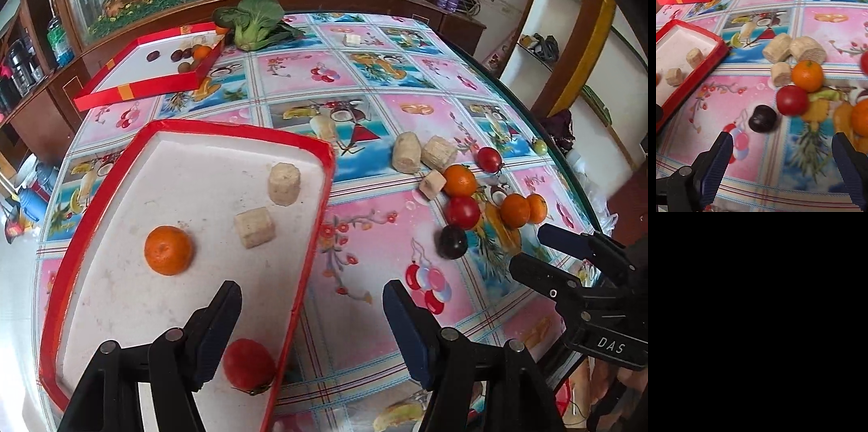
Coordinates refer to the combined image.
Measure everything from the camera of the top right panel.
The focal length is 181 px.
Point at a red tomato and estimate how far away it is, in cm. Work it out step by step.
Location: (792, 100)
Edges: (776, 102), (808, 98)
Size in the image = sqrt((808 - 776)**2 + (102 - 98)**2) = 32 px
Actual size ~ 3.1 cm
Depth = focal length * actual size / size in the image = 181 * 3.1 / 32 = 17.5 cm
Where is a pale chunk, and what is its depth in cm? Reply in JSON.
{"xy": [781, 73], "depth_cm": 19.3}
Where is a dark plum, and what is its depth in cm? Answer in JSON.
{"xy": [762, 119], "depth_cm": 16.8}
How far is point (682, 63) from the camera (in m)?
0.266
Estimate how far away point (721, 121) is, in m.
0.198
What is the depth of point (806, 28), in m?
0.260
